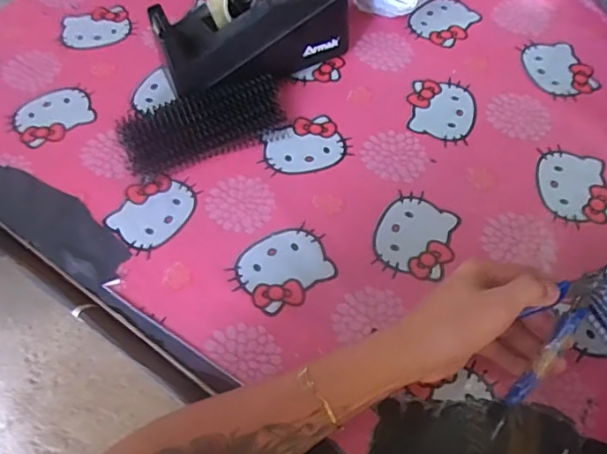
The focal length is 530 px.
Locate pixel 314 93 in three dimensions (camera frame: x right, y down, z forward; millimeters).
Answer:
(13, -150, 590)

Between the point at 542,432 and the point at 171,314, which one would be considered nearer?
the point at 542,432

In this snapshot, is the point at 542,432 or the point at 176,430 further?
the point at 542,432

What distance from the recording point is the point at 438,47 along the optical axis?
613mm

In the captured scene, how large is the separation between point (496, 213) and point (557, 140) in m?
0.115

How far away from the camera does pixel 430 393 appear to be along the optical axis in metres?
0.416

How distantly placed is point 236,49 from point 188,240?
0.665ft

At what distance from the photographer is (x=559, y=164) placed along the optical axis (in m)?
0.513

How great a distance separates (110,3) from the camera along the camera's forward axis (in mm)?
685

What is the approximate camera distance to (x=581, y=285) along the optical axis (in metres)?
0.381

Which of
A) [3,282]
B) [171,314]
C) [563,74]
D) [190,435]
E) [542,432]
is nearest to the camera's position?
[190,435]

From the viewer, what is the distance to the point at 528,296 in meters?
0.349

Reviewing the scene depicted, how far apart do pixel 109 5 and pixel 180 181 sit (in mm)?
302

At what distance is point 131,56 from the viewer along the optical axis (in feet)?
2.071

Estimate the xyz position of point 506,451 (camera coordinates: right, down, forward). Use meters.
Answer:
(0.154, 0.170, 0.393)

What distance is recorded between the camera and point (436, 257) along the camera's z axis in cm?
47.4

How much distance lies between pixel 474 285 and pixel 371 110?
0.901 ft

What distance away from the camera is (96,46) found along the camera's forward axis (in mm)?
656

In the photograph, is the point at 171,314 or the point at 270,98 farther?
the point at 270,98

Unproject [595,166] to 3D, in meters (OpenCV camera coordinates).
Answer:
(0.292, -0.061, 0.510)

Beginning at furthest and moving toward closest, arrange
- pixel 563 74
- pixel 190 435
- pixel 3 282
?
pixel 3 282 → pixel 563 74 → pixel 190 435

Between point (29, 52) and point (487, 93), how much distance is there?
54.7 centimetres

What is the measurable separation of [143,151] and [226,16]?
0.533ft
